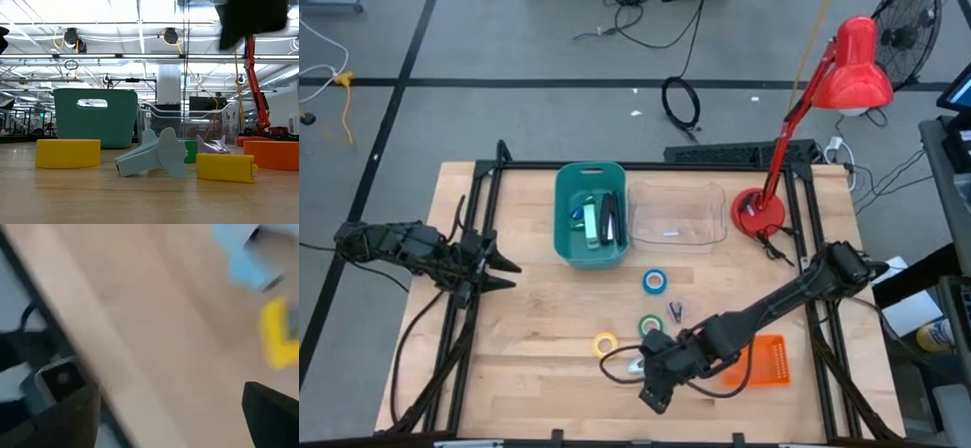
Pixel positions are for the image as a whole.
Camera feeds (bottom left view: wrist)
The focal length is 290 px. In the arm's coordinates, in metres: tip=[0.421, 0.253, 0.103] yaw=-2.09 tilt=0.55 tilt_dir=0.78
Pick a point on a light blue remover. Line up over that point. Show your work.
Light blue remover: at (239, 228)
Where the gripper would land: (235, 344)
Offset right in the picture ≈ 0.001 m
Offset up in the picture ≈ 0.071 m
Picture right, in the arm's axes = (cos(yaw), sin(yaw)) = (cos(-2.09), sin(-2.09)) = (-0.496, -0.868)
Picture up, in the arm's axes = (-sin(yaw), cos(yaw)) = (0.868, -0.496)
Move = offset right · picture right + offset up · picture up = 0.001 · (-0.496, -0.868) + 0.071 · (0.868, -0.496) = (0.061, -0.036) m
New position = tip + move = (0.421, 0.253) + (0.061, -0.036) = (0.482, 0.217) m
Distance to move = √(0.061² + (-0.036)²) = 0.071 m
Lined up before the move (within 0.02 m)? 0.071 ≥ 0.02, so no
